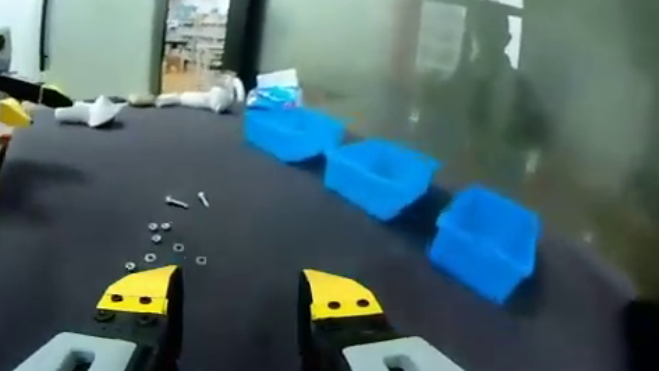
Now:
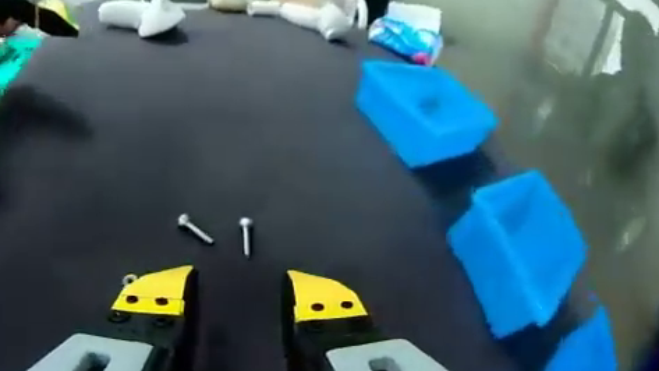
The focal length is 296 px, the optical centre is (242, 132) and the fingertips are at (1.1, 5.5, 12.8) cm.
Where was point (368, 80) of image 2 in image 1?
[249, 122]
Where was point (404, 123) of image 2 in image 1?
[281, 139]
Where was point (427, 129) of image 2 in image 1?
[299, 138]
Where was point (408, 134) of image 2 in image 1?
[281, 142]
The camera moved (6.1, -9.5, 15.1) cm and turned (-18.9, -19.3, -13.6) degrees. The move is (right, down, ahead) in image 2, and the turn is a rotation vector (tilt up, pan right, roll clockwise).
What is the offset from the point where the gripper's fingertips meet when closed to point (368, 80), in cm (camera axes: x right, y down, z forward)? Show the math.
Same point in image 1: (249, 122)
Lens distortion: too large to triangulate
Depth by eye ≈ 29.1 cm
Right of the camera ≈ 13.4 cm
Down from the camera ≈ -5.5 cm
From the fingertips = (right, down, depth) - fingertips = (13.4, -5.5, 29.1) - (1.1, 5.5, 12.8) = (12.3, -11.0, 16.3) cm
Between the fingers? no
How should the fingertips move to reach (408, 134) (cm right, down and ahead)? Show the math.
Same point in image 1: (281, 142)
Lens distortion: significant, but it mostly cancels in the depth
Without the rotation = (281, 142) rotated by (18.9, 19.3, 13.6) degrees = (404, 61)
Shift in y = 61 - 134 = -73 px
Pixels from centre = 61 - 132 = -71 px
Depth = (focal length · move down - pixels from centre · move ahead) / shift = (296 · (-9.5) - (-71) · 15.1) / (-73) = (-2812 - (-1072.1)) / (-73) = -1739.9 / (-73) = 23.8 cm
Right of the camera ≈ 15.1 cm
Down from the camera ≈ 0.2 cm
From the fingertips = (right, down, depth) - fingertips = (15.1, 0.2, 23.8) - (1.1, 5.5, 12.8) = (14.0, -5.3, 11.0) cm
Between the fingers? no
